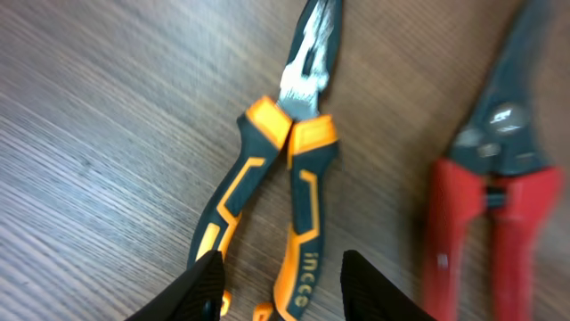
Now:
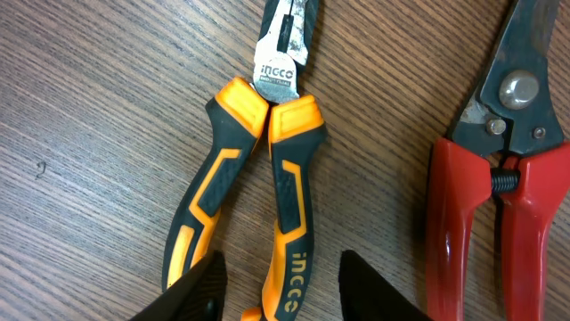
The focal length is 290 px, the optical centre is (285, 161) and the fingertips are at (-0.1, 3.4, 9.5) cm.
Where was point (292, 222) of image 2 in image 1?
[306, 225]
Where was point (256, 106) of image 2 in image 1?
[281, 122]
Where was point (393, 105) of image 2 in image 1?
[400, 126]
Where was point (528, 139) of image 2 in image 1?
[517, 162]
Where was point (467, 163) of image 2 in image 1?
[462, 181]
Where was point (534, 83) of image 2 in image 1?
[525, 113]
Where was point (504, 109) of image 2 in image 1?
[497, 134]
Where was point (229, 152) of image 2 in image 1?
[255, 160]
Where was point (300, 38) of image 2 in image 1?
[321, 67]
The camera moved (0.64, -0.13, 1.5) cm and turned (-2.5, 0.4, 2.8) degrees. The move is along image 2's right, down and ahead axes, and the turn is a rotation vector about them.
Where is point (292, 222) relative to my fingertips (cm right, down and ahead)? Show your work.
Match in image 1: (306, 225)
Lens distortion: small
Without the rotation = (306, 225) rotated by (2.5, -0.4, -2.8) degrees = (307, 211)
Shift in x = 307 - 292 = 15 px
Pixels from centre = 307 - 285 = 22 px
Depth = (focal length × move right - pixels from centre × move ahead) / shift = (290 × 0.64 - 22 × 1.5) / 15 = (185.6 - 33) / 15 = 152.6 / 15 = 10.2 cm
Right of the camera = (x - centre x) × depth / focal length = (292 - 285) × 10.2 / 290 = 0.2 cm
Down from the camera = (y - centre y) × depth / focal length = (222 - 161) × 10.2 / 290 = 2.1 cm
From the fingertips = (right, down, depth) - fingertips = (0.2, 2.1, 10.2) - (-0.1, 3.4, 9.5) = (0.3, -1.3, 0.7) cm
Is that point where the fingertips would close? maybe
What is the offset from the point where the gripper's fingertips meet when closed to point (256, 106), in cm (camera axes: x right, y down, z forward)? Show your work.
Match in image 1: (281, 122)
Lens distortion: small
Without the rotation = (281, 122) rotated by (2.5, -0.4, -2.8) degrees = (277, 109)
Shift in x = 277 - 256 = 21 px
Pixels from centre = 277 - 285 = -8 px
Depth = (focal length × move right - pixels from centre × move ahead) / shift = (290 × 0.64 - (-8) × 1.5) / 21 = (185.6 - (-12)) / 21 = 197.6 / 21 = 9.4 cm
Right of the camera = (x - centre x) × depth / focal length = (256 - 285) × 9.4 / 290 = -0.9 cm
Down from the camera = (y - centre y) × depth / focal length = (106 - 161) × 9.4 / 290 = -1.8 cm
From the fingertips = (right, down, depth) - fingertips = (-0.9, -1.8, 9.4) - (-0.1, 3.4, 9.5) = (-0.8, -5.2, -0.1) cm
Is that point where the fingertips would close? no
